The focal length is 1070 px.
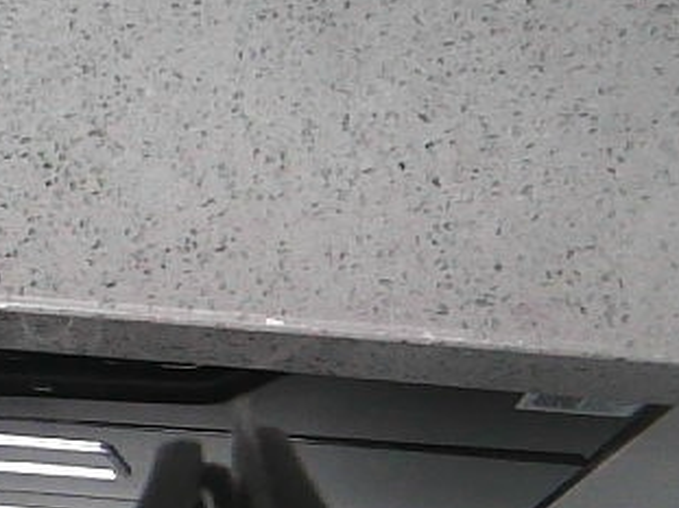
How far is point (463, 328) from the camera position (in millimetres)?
277

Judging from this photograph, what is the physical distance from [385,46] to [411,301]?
0.254ft

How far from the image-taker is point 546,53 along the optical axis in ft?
1.015

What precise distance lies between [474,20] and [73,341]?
14.6cm

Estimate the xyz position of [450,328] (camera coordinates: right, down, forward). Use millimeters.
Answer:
(28, 19, 277)

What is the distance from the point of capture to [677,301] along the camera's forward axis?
282 millimetres

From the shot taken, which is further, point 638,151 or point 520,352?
point 638,151

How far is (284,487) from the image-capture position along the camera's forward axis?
99mm

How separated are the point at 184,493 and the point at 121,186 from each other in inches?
7.94

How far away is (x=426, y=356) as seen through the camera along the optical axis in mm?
282

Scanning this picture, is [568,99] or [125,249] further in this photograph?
[568,99]

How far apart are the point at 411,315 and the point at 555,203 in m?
0.049

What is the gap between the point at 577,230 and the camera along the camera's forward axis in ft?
0.948

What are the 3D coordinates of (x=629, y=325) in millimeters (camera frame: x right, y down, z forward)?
(71, 18, 279)

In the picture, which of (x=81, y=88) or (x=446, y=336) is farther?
(x=81, y=88)

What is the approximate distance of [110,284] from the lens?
0.915 feet

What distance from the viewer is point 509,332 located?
277 millimetres

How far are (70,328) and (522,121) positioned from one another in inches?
5.32

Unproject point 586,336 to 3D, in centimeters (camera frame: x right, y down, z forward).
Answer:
(6.0, 2.0, 27.8)

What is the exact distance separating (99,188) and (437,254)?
0.304ft

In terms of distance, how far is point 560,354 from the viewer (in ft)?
0.908
